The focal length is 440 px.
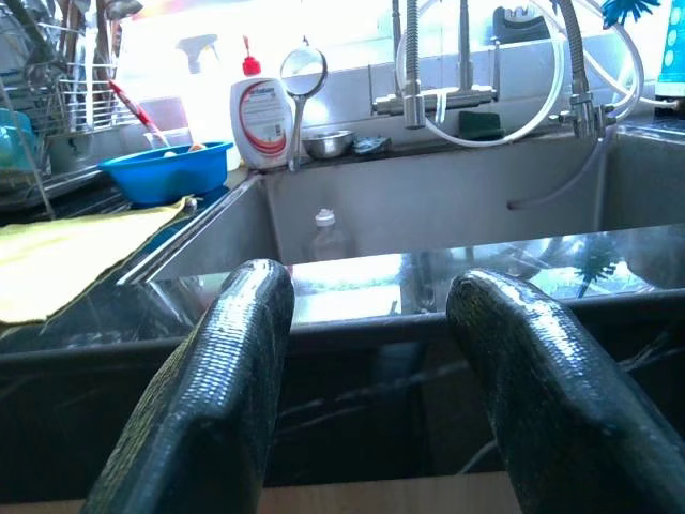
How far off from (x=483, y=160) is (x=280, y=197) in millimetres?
311

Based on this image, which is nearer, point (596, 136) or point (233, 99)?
point (596, 136)

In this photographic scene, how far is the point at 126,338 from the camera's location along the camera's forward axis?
0.219 meters

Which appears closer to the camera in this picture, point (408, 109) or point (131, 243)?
point (131, 243)

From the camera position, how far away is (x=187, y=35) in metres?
0.643

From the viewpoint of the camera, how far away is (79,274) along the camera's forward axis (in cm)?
31.2

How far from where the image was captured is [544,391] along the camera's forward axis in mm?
62

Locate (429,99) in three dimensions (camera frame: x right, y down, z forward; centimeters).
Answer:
(11.6, -22.2, 61.4)

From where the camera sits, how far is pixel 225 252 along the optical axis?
47.3 centimetres

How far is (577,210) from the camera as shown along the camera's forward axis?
0.659 m

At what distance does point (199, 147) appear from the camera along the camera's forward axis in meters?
0.587

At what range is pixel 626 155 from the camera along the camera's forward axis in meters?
0.578

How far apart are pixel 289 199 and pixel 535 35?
1.496ft

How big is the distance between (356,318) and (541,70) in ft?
2.004

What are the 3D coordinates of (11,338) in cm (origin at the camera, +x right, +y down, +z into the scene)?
(-18.7, 4.7, 23.6)

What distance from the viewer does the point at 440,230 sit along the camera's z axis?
68.4 cm

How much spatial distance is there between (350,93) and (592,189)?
0.394 meters

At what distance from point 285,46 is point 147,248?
17.27 inches

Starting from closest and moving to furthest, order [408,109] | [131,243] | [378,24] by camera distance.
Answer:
[131,243], [408,109], [378,24]

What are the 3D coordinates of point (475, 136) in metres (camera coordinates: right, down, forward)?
(0.187, -0.173, 0.630)

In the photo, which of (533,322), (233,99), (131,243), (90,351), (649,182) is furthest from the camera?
(233,99)

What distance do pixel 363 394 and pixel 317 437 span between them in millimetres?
37

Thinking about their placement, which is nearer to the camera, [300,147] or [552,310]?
[552,310]
